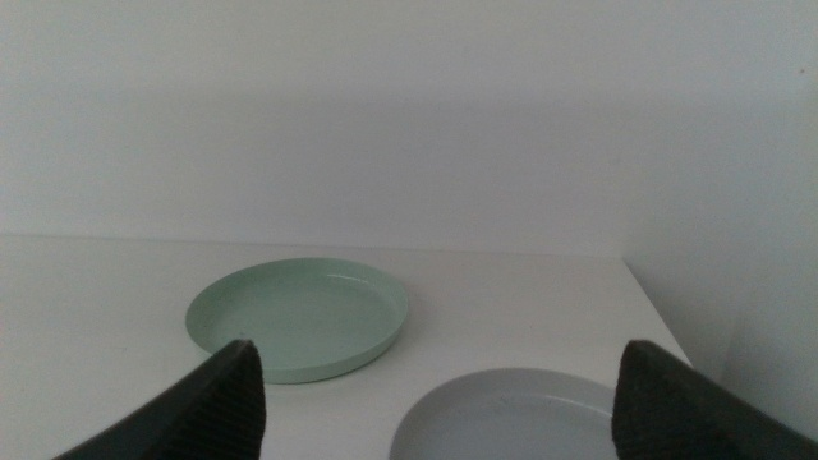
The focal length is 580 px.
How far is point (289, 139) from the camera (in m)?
0.63
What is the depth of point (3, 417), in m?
0.39
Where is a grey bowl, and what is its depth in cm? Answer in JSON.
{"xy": [513, 415], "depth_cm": 40.9}
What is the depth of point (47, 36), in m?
0.60
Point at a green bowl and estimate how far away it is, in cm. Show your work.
Pixel: (300, 317)
Opposite edges: (188, 334), (407, 307)
Size in the image = √((407 - 188)² + (334 - 307)²) = 221 px
True size ≈ 18.6 cm
Depth = focal length · true size / size in the image = 580 · 18.6 / 221 = 48.8 cm
